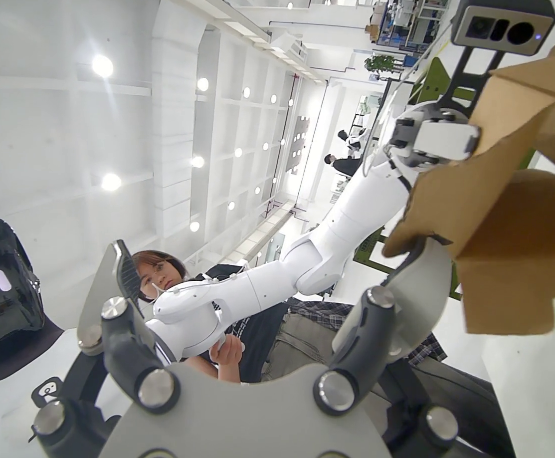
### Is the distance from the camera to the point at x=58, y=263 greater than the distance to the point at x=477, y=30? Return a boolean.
True

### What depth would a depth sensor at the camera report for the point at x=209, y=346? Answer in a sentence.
I'd estimate 0.47 meters.

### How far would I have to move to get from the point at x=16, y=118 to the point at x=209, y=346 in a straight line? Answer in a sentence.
My estimate is 3.99 meters.

